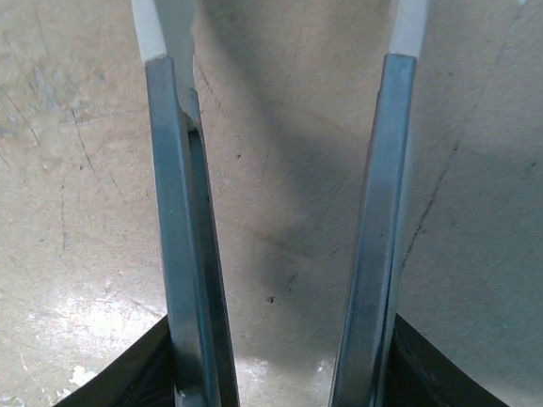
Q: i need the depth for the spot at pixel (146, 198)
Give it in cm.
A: roughly 12.8 cm
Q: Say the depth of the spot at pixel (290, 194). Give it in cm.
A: roughly 12.5 cm
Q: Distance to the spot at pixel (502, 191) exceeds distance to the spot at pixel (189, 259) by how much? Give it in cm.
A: roughly 4.2 cm
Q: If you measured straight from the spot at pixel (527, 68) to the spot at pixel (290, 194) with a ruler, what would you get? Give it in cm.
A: roughly 8.8 cm
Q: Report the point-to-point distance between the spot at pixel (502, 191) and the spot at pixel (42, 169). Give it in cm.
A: roughly 15.8 cm
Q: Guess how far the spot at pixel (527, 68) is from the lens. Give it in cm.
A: roughly 11.8 cm
